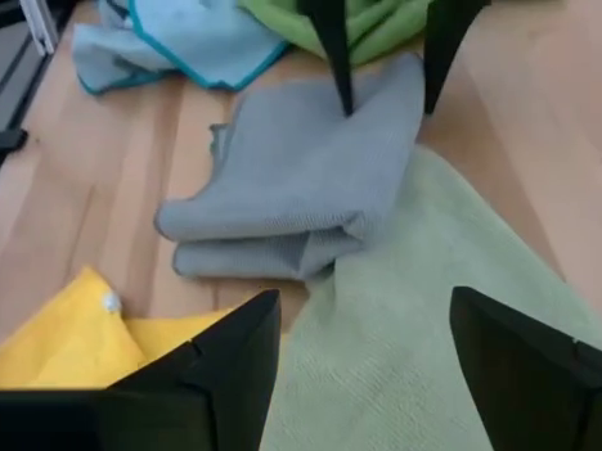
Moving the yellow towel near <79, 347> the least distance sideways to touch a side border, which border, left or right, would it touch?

Left

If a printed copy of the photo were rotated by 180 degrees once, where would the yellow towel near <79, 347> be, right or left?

Right

